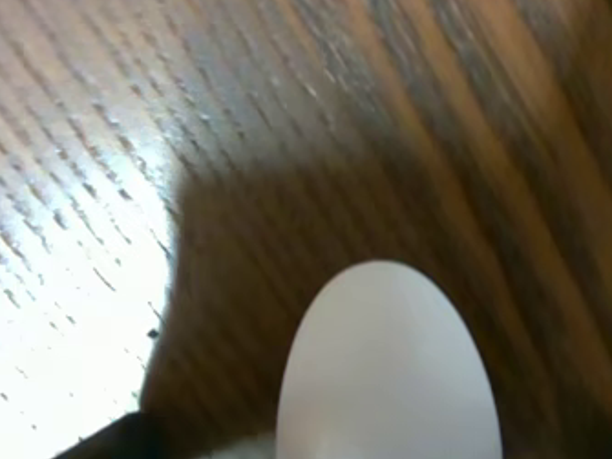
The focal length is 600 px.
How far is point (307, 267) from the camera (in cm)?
8.7
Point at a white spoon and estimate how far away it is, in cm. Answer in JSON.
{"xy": [388, 428], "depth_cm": 9.0}
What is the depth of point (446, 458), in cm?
9.1
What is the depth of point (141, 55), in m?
0.079
